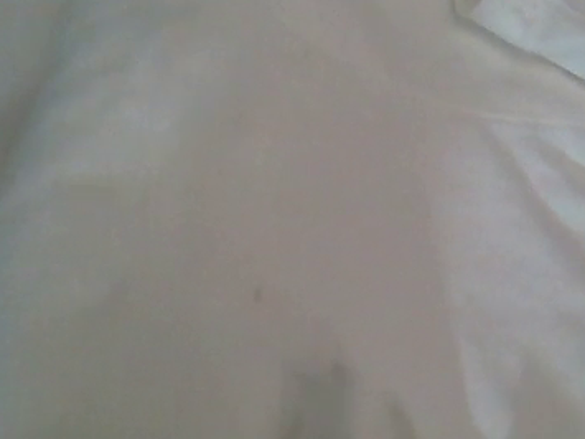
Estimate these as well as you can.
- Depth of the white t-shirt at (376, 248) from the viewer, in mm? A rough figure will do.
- roughly 195mm
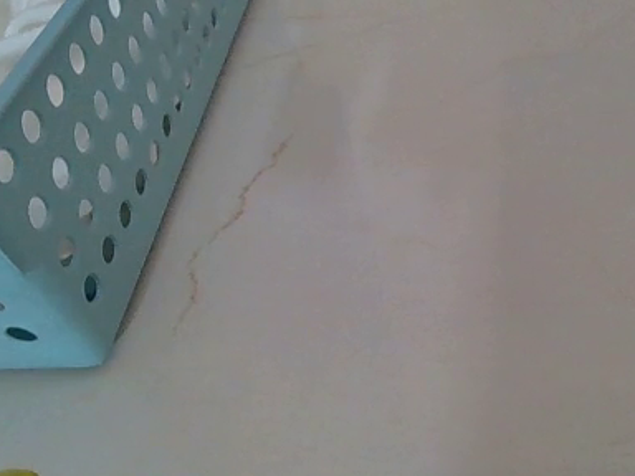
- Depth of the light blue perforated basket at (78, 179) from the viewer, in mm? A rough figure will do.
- roughly 182mm
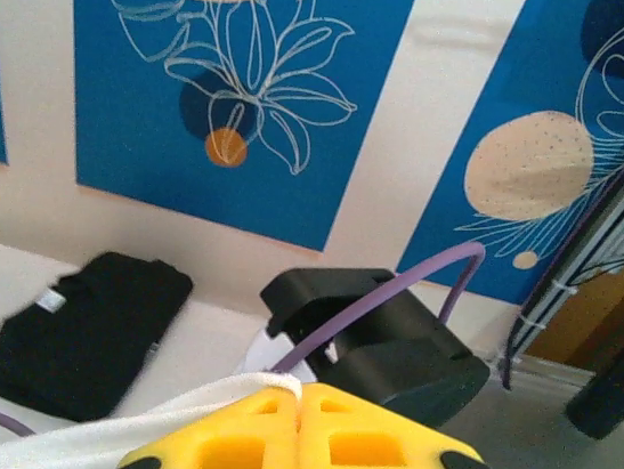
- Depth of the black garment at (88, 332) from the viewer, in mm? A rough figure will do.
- roughly 580mm
